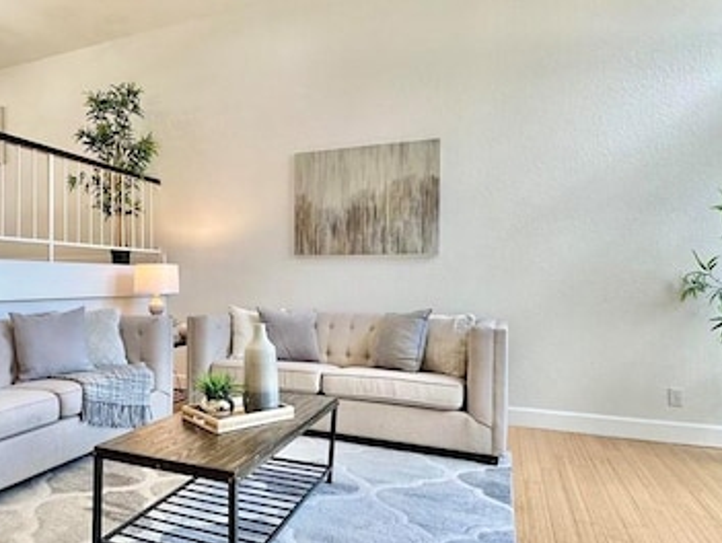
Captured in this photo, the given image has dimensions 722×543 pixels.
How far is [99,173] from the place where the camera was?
16.4 ft

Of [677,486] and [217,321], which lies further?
[217,321]

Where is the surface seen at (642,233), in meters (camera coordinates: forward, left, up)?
(4.23, -1.82, 0.25)

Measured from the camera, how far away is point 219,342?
404 centimetres

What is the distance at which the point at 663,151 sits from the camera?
4210mm

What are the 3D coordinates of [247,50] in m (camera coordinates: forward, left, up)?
(4.99, 1.07, 2.03)

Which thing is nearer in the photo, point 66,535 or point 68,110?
point 66,535

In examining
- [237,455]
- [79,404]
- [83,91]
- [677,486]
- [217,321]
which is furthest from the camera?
[83,91]

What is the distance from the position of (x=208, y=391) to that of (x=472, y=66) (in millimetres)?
3389

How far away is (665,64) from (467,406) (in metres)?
2.67

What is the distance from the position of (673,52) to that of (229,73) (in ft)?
11.1

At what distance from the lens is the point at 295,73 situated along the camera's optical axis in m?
4.86

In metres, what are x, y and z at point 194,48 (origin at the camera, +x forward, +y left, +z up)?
(5.14, 1.64, 2.16)

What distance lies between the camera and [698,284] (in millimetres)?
4048

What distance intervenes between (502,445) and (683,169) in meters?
2.25

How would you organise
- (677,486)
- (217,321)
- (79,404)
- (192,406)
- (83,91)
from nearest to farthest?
(192,406) → (79,404) → (677,486) → (217,321) → (83,91)

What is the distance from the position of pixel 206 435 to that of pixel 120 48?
4.85m

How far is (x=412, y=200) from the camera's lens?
4.57 metres

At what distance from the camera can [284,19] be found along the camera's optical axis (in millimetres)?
4895

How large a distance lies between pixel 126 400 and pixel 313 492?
118 centimetres

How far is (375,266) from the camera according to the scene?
4662mm

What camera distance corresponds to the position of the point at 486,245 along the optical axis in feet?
14.6

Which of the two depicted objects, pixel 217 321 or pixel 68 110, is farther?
pixel 68 110
